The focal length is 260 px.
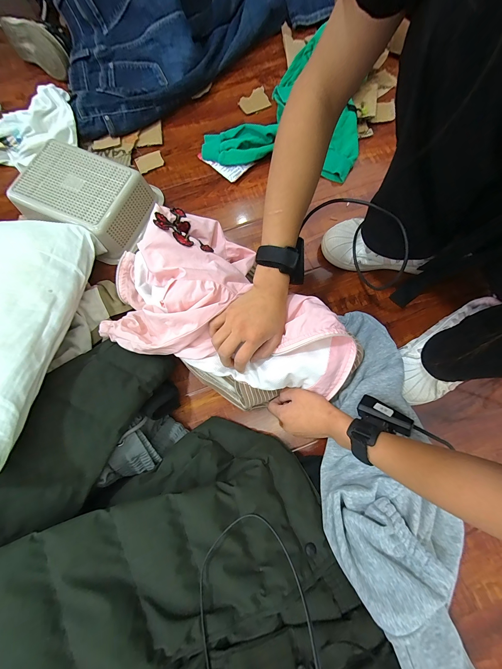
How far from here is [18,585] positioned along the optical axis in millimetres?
253

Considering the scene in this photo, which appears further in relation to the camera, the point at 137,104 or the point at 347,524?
the point at 137,104

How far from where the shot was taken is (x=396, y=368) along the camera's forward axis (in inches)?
15.87

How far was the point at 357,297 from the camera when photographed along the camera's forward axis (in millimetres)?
509

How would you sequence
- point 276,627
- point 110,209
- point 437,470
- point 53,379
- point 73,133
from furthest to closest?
point 73,133, point 110,209, point 53,379, point 276,627, point 437,470

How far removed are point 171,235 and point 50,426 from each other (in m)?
0.297

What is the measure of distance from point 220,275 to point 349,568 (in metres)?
0.408

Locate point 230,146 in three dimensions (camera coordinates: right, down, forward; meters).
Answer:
(-0.045, -0.414, 0.575)

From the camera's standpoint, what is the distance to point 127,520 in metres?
0.286

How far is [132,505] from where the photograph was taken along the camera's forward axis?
0.973ft

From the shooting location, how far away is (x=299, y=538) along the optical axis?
344mm

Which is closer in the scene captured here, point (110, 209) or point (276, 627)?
point (276, 627)

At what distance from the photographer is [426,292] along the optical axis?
1.661 ft

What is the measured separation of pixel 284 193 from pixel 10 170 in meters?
0.700

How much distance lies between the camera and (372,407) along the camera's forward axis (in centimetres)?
36.7

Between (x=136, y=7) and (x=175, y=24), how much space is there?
9.6 cm

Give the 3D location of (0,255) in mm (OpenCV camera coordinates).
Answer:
(-389, -122, 405)

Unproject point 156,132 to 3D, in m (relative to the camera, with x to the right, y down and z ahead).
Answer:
(-0.222, -0.475, 0.613)

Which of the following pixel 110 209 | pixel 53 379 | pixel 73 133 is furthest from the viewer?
pixel 73 133

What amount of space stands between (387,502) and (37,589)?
1.293 ft

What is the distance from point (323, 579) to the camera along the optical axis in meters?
0.324

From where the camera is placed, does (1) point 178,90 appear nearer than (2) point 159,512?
No

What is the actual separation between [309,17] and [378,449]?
1049 mm
